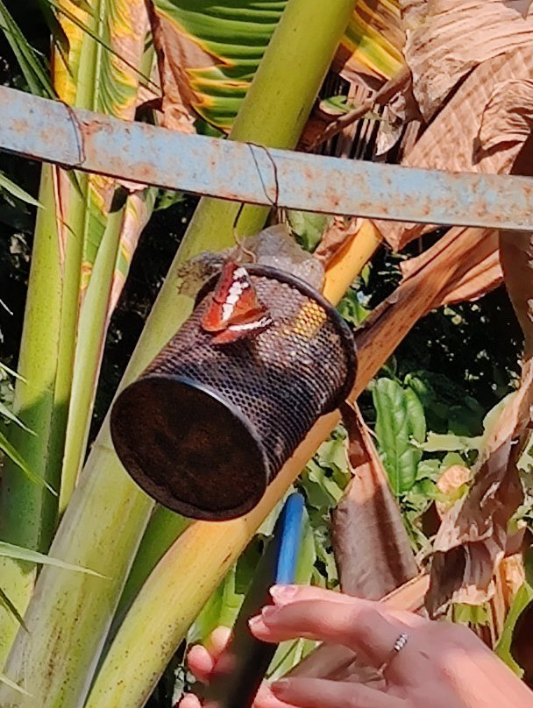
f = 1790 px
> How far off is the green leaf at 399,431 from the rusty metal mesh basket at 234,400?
80.1 cm.
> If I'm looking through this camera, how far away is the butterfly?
77.7 cm.
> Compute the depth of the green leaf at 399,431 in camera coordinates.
156.3 cm.
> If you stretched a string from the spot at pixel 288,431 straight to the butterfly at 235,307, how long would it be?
6.1 cm.
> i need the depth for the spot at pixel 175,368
77.9 cm.
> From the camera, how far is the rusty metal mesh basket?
77.3 cm.
